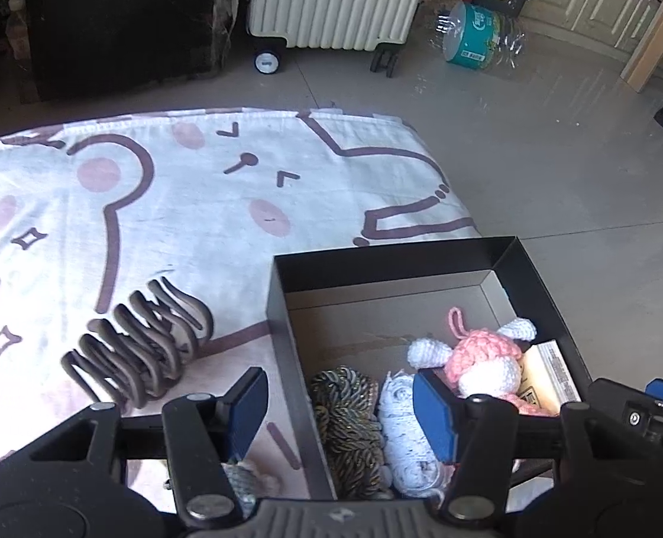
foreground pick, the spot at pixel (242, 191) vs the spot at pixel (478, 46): The spot at pixel (242, 191).
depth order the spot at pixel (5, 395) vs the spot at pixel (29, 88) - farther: The spot at pixel (29, 88).
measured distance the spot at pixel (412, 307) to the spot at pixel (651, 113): 1705mm.
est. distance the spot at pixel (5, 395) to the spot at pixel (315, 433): 231mm.
